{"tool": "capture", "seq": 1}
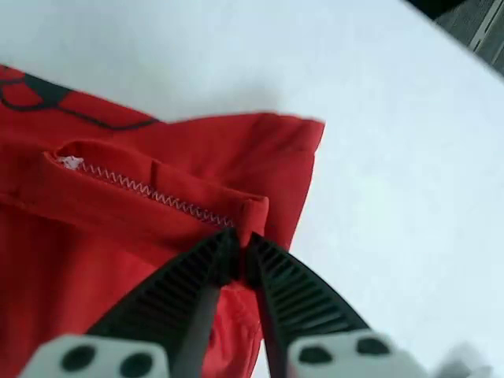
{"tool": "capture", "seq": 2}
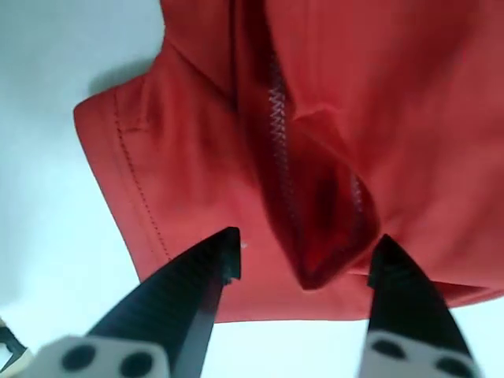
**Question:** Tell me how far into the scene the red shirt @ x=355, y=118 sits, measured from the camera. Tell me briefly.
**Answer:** 126 millimetres.

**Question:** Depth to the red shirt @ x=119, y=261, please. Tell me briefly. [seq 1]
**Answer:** 188 millimetres.

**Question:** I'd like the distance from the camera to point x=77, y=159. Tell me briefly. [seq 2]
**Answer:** 139 millimetres, roughly.

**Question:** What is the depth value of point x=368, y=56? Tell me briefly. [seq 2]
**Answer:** Approximately 115 millimetres.

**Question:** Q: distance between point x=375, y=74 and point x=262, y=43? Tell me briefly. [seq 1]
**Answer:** It's about 85 millimetres.

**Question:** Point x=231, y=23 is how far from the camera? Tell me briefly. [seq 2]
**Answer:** Around 112 millimetres.

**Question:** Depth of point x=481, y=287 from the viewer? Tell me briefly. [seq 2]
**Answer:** It's about 151 millimetres away.

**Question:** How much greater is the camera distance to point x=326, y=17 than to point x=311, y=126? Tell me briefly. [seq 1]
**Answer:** About 38 millimetres.

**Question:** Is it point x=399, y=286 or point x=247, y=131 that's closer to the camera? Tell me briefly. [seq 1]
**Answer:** It's point x=247, y=131.

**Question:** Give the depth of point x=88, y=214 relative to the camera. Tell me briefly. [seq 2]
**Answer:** Around 150 millimetres.

